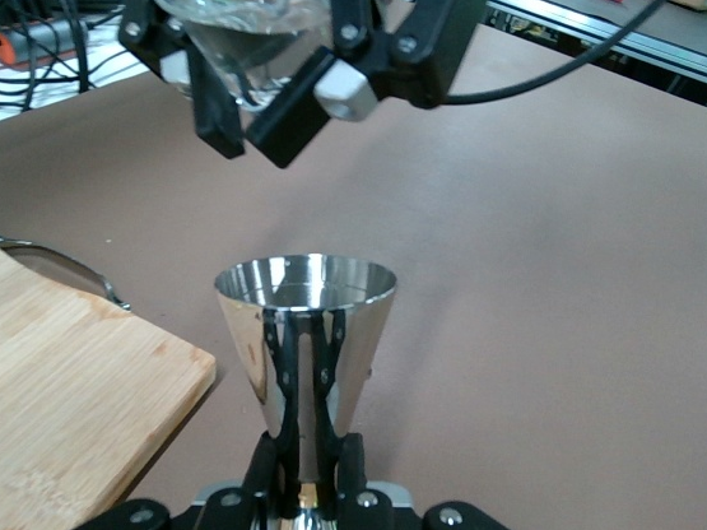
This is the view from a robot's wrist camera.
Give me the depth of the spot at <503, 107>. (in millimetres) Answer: 711 millimetres.
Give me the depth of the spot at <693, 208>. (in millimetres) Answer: 598 millimetres.
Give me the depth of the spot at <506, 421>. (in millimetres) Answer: 295 millimetres.
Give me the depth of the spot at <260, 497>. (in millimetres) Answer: 122 millimetres.
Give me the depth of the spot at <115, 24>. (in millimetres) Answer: 616 millimetres.
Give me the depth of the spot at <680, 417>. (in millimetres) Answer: 331 millimetres.
